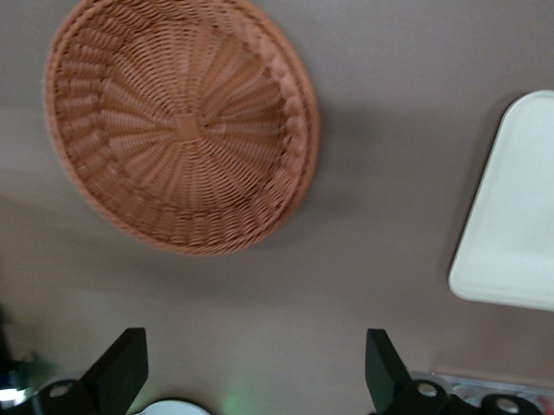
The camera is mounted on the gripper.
Guess how far the tray at x=544, y=229 is from the lens.
[1] 203 millimetres
[2] 976 millimetres
[3] 446 millimetres
Answer:
[3]
is the basket at x=178, y=123 nearer to camera compared to the point at x=296, y=61
[1] No
[2] Yes
Answer:
[1]
Check whether the distance from the camera to the point at x=335, y=272 is below 230 millimetres.
[1] No
[2] Yes
Answer:
[1]
